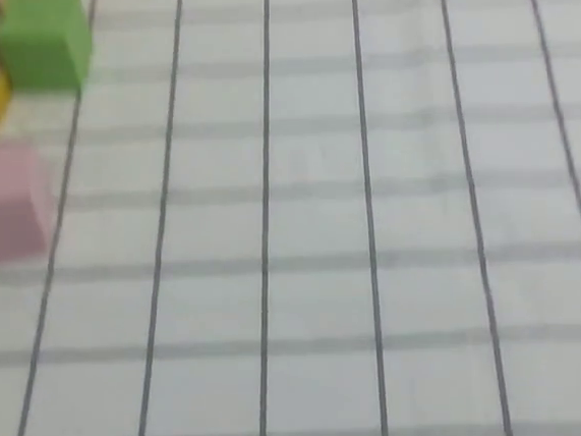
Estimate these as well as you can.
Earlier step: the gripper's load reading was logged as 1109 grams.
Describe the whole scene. A white surface with grey crossing lines fills most of the view and is mostly empty. At the left edge there is a green block, a pink block and part of something yellow. The picture is a little blurry.
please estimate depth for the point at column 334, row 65 about 48cm
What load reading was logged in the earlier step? 1109 grams
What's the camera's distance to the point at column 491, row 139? about 44cm
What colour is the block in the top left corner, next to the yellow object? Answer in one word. Green
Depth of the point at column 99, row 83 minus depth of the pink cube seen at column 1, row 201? about 9cm
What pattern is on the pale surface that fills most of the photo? It has a grid of thin dark lines crossed by softer, wider grey lines.
